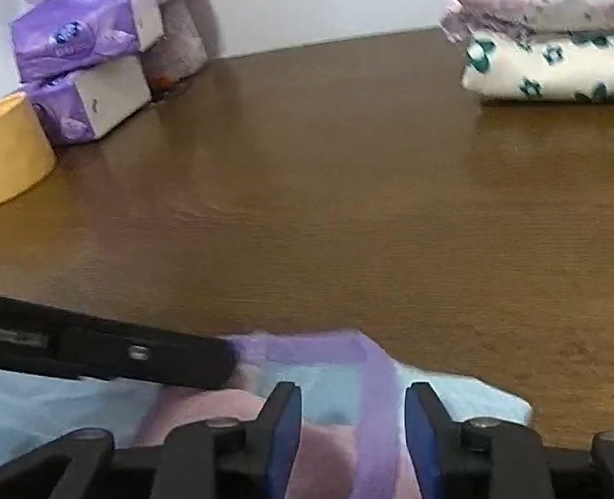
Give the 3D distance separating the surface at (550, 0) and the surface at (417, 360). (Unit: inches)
In the real scene, the surface at (550, 0) and the surface at (417, 360) are separated by 9.9 inches, point to point.
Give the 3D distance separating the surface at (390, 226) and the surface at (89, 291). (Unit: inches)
In the real scene, the surface at (390, 226) and the surface at (89, 291) are separated by 7.0 inches, point to point.
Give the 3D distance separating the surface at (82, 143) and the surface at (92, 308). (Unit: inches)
In the real scene, the surface at (82, 143) and the surface at (92, 308) are separated by 12.8 inches, point to point.
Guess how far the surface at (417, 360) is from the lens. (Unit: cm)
Measured from the camera, the surface at (417, 360) is 22.6 centimeters away.
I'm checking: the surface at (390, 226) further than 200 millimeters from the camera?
Yes.
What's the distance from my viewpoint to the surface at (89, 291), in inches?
The z-distance from the camera to the surface at (89, 291) is 13.3 inches.
